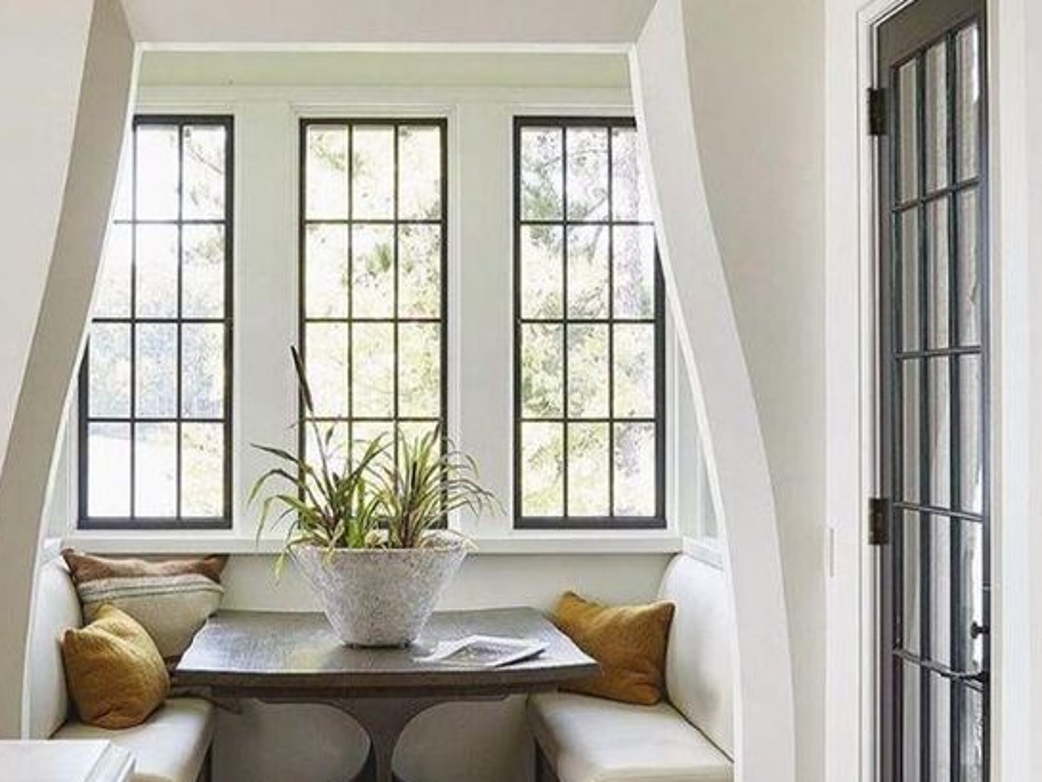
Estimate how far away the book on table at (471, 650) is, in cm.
449.2
